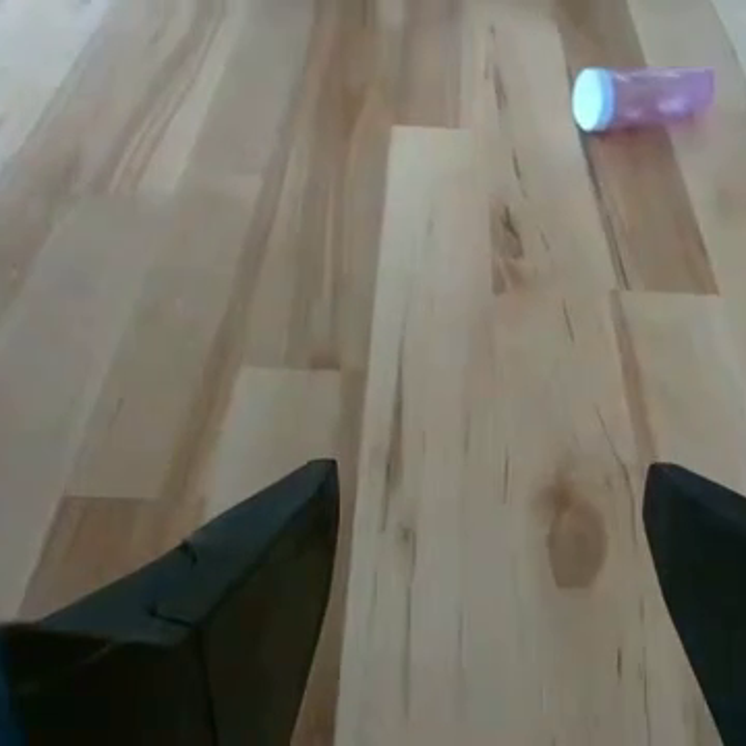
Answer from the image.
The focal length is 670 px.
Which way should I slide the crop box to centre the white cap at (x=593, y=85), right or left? Right.
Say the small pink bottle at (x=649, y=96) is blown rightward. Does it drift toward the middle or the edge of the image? The edge.
